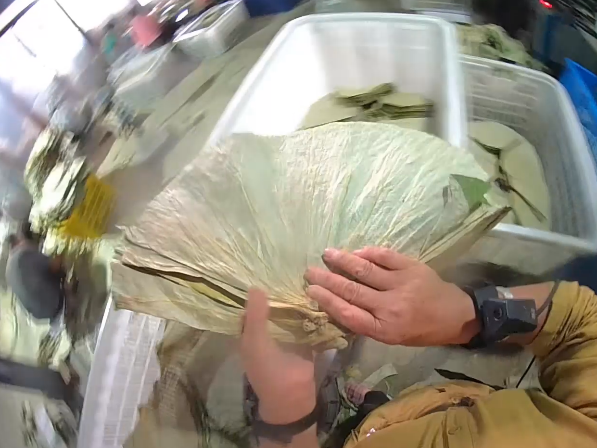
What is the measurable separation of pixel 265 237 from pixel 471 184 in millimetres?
226

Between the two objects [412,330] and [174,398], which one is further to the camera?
[174,398]

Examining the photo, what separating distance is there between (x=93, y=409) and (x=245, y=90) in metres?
1.10

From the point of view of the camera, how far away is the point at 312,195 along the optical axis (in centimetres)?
33.9

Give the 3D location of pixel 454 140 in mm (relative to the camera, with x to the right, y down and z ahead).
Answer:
(353, -190, 579)

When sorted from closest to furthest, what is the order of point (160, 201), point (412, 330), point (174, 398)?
point (412, 330)
point (160, 201)
point (174, 398)

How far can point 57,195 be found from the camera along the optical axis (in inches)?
85.73

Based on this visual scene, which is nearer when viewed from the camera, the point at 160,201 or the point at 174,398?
the point at 160,201

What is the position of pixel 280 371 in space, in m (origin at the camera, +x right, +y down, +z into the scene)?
(-0.015, 0.136, 0.246)

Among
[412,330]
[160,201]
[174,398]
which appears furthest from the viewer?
[174,398]

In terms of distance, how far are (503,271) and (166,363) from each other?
4.409 feet

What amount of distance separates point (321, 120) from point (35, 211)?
2.82 meters

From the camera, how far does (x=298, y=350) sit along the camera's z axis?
282 mm

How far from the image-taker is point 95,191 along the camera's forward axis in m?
2.26

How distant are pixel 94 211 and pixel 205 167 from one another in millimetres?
2672

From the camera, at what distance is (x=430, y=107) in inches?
44.04

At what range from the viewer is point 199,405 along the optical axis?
2.204 ft

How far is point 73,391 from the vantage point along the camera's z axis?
1.69 m

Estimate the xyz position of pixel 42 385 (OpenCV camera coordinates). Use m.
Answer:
(-2.408, 1.520, 1.652)

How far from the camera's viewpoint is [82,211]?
2.16 m

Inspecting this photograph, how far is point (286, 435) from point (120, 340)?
0.69 metres

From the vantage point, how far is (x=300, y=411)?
0.25 meters
